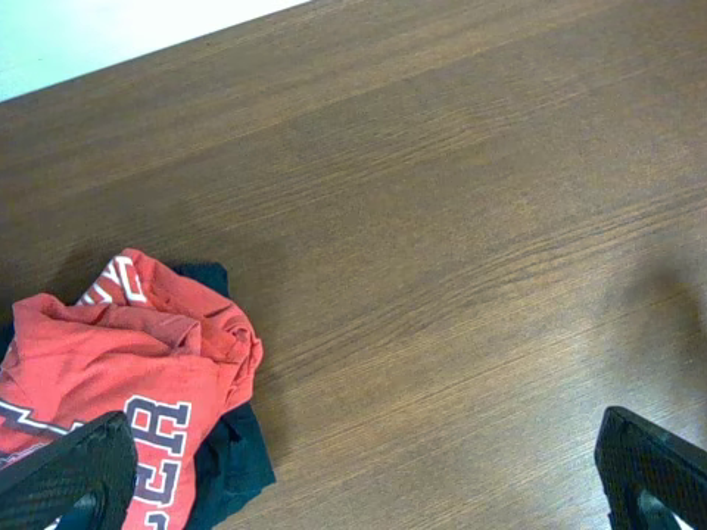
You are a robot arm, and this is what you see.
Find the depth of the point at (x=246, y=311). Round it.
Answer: About 49 centimetres from the camera.
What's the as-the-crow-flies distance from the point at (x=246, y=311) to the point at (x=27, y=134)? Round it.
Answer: It comes to 33 centimetres.
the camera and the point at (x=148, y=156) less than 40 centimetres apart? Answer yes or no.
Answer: No
